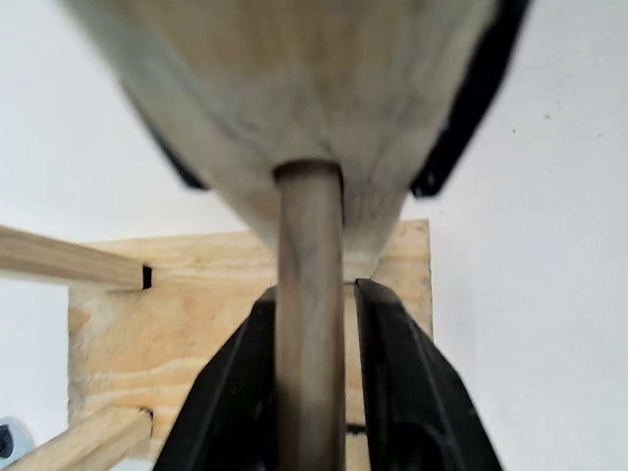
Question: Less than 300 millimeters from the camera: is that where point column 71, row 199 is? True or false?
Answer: True

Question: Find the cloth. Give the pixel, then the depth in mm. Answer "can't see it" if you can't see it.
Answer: can't see it

